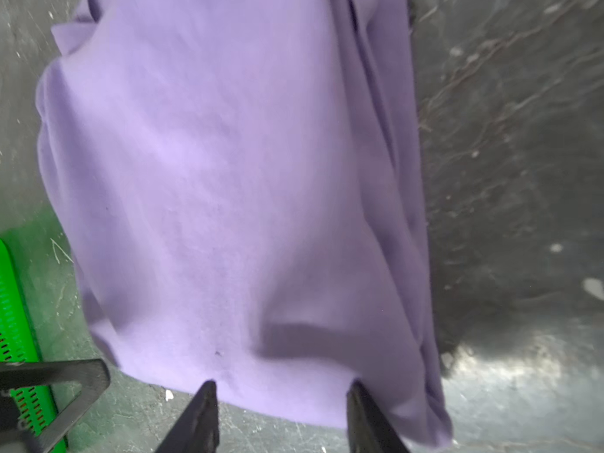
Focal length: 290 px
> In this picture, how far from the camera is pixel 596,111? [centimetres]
8.8cm.
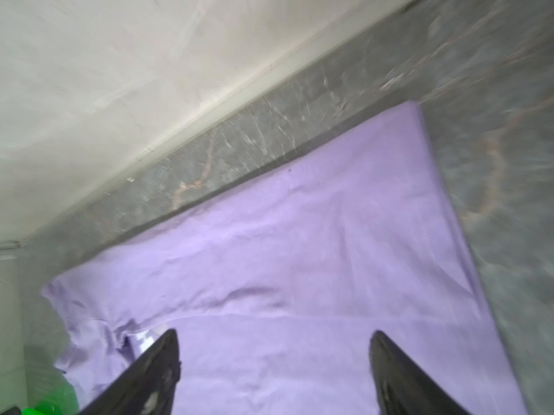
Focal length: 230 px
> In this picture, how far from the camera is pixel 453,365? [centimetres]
15.6cm.
